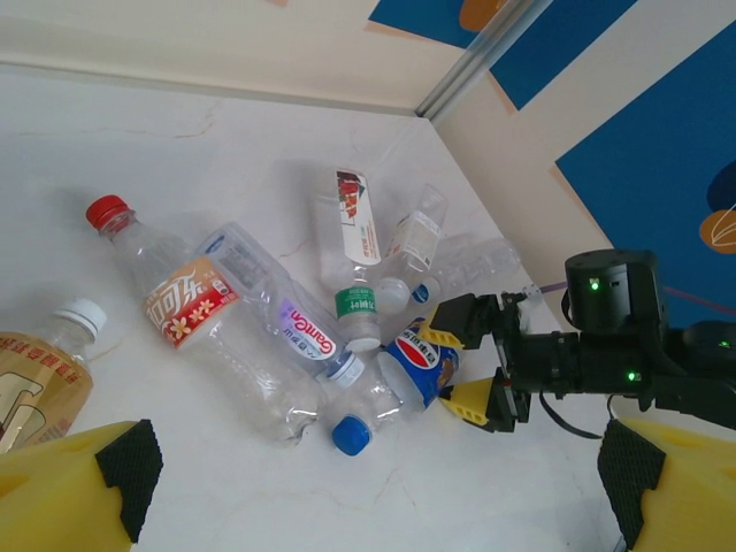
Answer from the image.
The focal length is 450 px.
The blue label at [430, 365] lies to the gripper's right.
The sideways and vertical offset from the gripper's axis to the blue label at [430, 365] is 0.059 meters to the right and 0.210 meters down.
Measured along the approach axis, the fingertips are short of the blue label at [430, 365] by 0.307 meters.
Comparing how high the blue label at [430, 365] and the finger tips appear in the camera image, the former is higher.
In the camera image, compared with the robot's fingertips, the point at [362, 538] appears lower.
